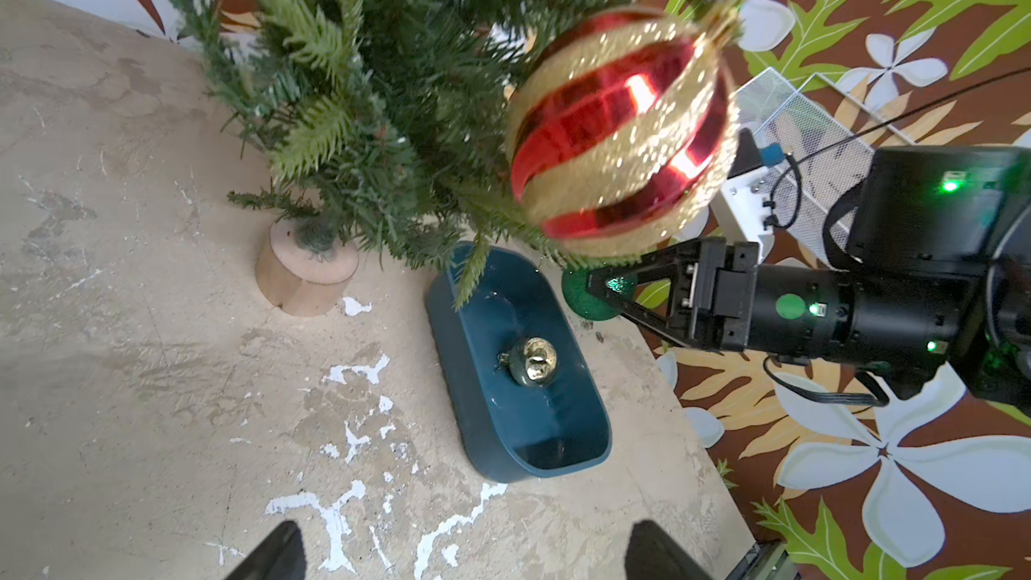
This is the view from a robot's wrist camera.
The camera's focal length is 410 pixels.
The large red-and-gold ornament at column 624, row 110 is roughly 7.1cm across.
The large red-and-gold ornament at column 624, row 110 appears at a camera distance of 11.8cm.
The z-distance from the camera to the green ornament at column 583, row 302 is 32.6cm.
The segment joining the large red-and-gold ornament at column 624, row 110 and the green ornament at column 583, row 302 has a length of 21.9cm.
